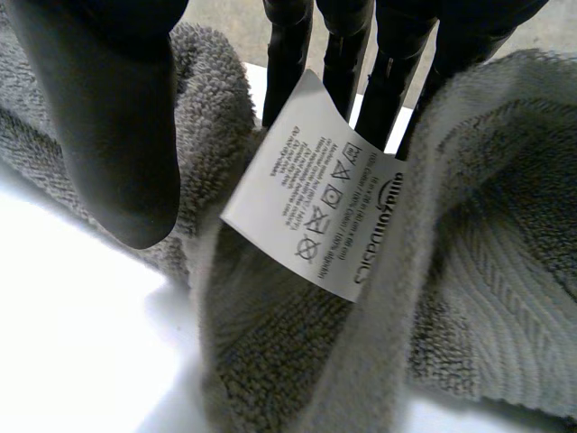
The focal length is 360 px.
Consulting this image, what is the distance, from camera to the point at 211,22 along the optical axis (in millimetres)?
754
